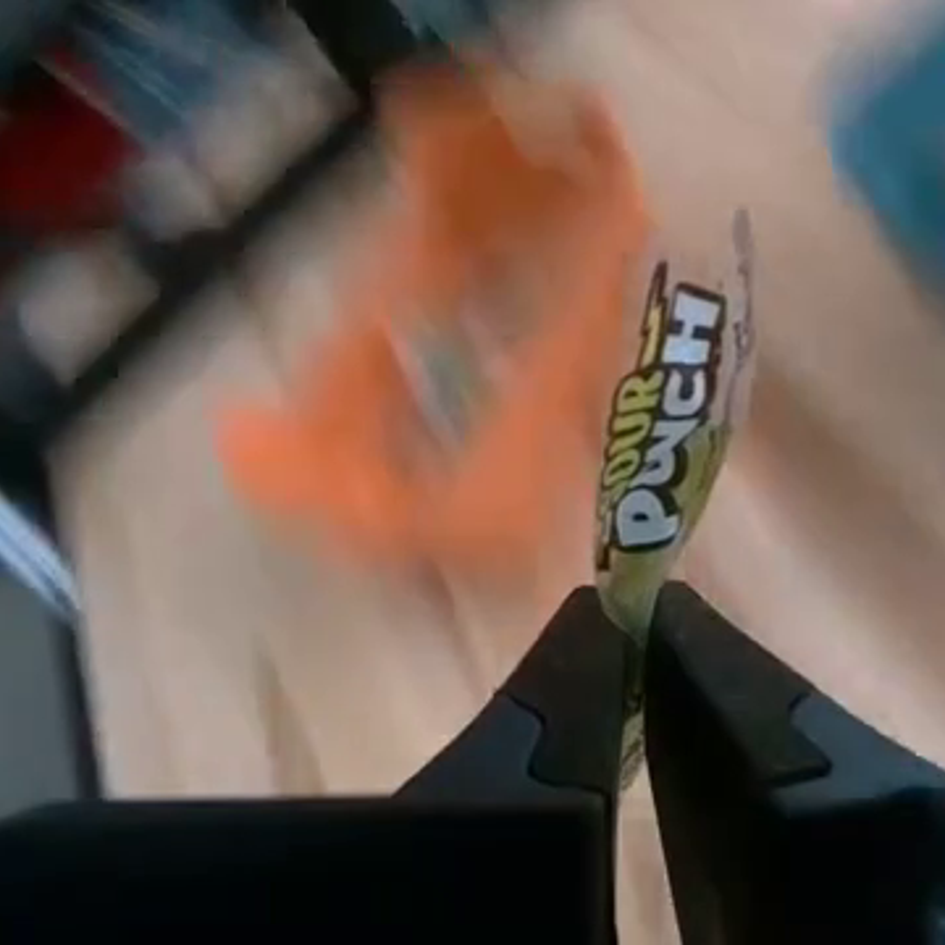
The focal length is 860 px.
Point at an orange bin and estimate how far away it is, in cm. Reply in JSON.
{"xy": [505, 211], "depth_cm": 42.9}
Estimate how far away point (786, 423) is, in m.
0.32
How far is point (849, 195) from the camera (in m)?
0.34
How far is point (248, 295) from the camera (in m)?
0.52
